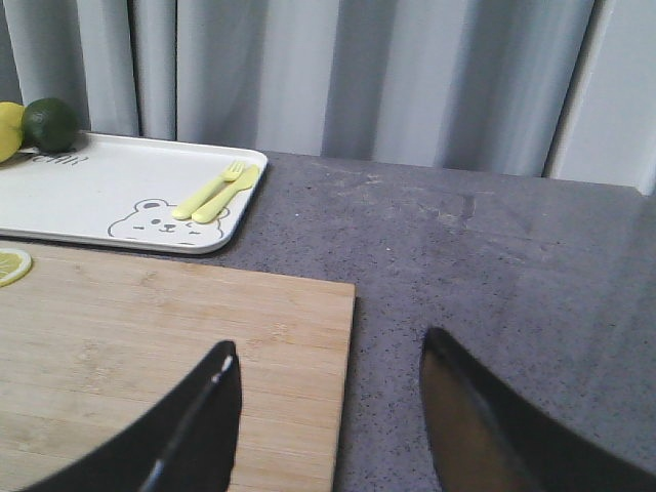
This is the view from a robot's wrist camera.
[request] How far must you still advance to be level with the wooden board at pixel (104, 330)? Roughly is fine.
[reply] 9 inches from the fingertips.
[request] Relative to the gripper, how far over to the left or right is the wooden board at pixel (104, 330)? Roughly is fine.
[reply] Roughly 6 inches to the left for the wooden board at pixel (104, 330).
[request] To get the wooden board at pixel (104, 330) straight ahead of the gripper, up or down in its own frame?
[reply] In the gripper frame, the vertical direction toward the wooden board at pixel (104, 330) is down.
